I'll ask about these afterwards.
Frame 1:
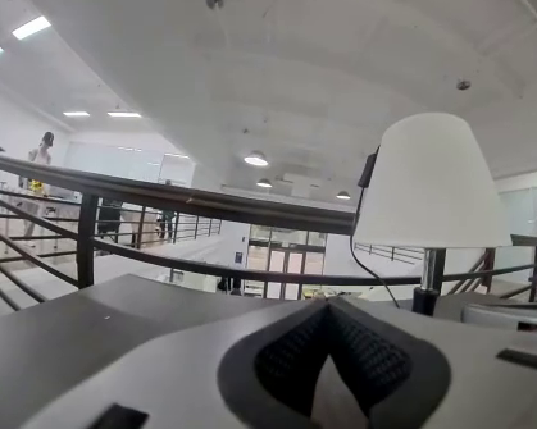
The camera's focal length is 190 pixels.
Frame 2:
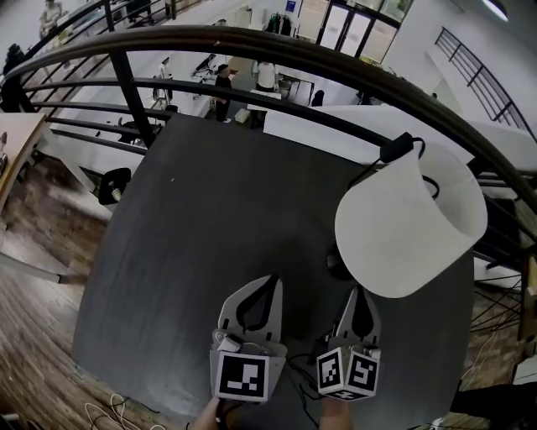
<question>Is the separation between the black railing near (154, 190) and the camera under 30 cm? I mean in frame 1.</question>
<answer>No</answer>
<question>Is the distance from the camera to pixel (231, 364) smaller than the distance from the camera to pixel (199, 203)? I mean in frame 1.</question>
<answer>Yes</answer>
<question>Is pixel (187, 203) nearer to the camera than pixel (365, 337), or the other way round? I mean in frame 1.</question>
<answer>Pixel (365, 337)</answer>
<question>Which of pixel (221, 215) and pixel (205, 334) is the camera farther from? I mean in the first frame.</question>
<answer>Pixel (221, 215)</answer>
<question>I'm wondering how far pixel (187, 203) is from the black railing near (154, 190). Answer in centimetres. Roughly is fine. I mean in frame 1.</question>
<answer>~13 cm</answer>
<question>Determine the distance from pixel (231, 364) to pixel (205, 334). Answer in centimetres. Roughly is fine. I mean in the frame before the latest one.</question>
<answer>~2 cm</answer>
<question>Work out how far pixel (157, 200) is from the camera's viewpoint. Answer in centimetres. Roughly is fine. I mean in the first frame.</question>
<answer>~61 cm</answer>
